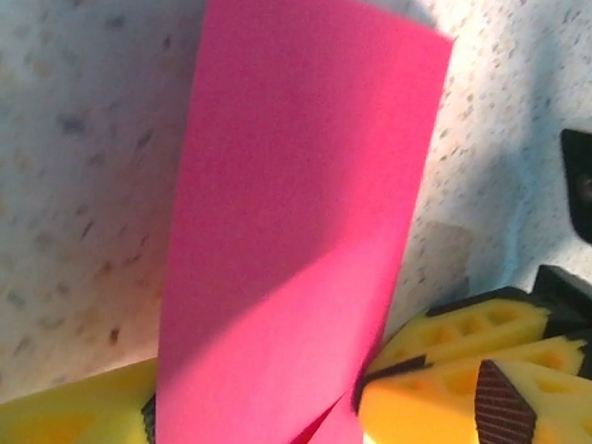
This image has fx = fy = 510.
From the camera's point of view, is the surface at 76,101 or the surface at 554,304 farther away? That would be the surface at 554,304.
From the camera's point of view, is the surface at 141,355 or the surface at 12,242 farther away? That would be the surface at 141,355.
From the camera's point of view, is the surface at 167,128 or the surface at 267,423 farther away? That would be the surface at 267,423.
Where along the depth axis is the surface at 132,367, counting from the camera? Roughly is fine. It's roughly 3in from the lens.
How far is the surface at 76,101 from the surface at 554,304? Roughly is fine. ~6in
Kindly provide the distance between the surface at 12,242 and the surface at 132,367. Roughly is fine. Around 1in.
